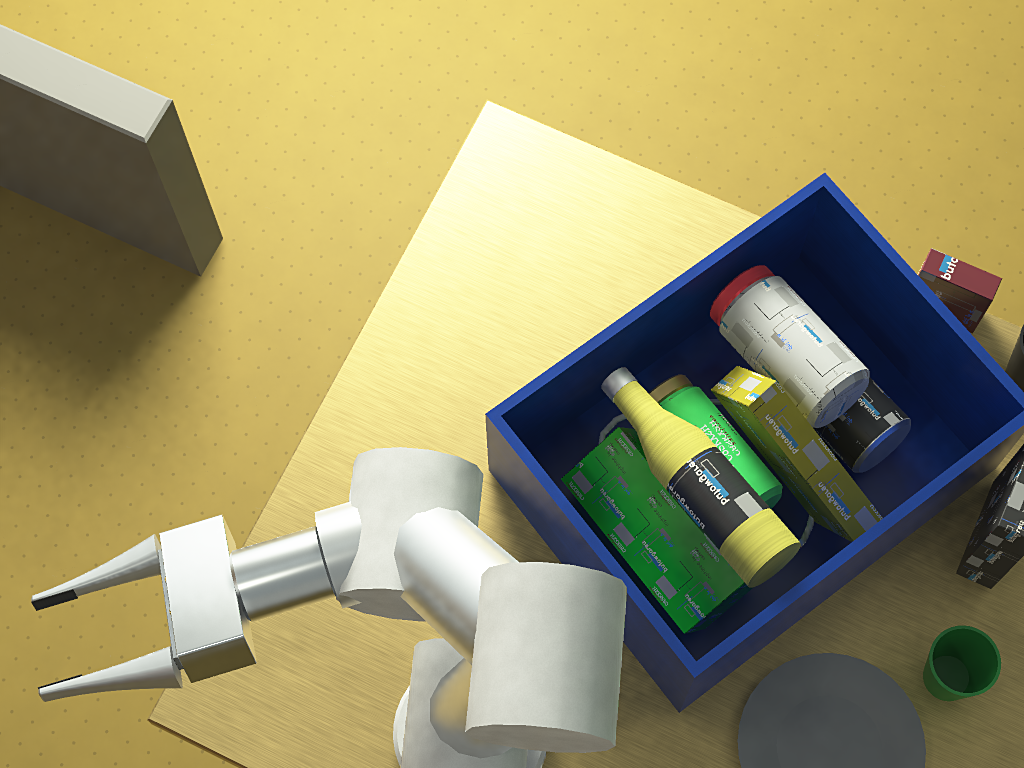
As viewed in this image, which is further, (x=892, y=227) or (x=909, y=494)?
(x=892, y=227)

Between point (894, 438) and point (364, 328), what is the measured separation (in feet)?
1.765

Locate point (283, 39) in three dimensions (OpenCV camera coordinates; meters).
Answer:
(-0.336, -0.507, 2.736)

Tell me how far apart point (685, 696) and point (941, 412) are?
15.83 inches

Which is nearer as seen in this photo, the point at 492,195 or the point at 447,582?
the point at 447,582

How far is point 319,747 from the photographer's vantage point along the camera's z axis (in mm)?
1743

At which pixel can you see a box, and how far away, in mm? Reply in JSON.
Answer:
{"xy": [654, 532], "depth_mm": 1726}

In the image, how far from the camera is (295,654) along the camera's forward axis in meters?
1.773

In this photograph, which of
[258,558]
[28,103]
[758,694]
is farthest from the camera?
[28,103]

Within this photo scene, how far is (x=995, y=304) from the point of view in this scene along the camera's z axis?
258.4 centimetres

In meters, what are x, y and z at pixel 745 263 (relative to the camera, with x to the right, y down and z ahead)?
(0.225, -0.116, 1.793)

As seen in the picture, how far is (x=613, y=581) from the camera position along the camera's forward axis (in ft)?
4.470

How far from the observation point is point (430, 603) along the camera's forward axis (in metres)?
1.436

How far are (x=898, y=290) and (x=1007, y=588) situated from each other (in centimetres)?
30.9

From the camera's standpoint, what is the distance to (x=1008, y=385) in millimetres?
1681

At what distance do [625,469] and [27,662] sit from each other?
104.2 cm

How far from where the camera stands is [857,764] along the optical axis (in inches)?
68.12

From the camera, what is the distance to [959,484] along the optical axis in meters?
1.726
